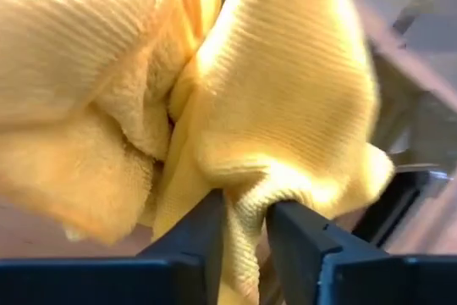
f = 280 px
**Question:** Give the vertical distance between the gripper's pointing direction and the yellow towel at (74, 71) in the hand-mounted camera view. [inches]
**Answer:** up by 2

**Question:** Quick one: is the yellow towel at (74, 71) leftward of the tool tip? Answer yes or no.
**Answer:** yes

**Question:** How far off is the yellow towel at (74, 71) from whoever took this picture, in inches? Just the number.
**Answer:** 3

